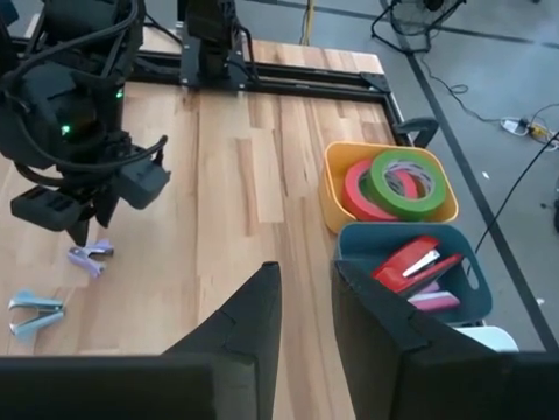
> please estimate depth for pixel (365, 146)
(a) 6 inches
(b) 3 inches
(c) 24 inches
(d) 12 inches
c
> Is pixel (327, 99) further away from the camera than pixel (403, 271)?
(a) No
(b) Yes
b
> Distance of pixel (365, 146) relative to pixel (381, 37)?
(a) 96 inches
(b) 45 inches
a
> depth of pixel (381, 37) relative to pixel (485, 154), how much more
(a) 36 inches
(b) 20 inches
b
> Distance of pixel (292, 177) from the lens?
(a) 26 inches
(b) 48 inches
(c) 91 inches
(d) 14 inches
a
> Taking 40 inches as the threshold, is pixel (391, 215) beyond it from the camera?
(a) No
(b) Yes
a
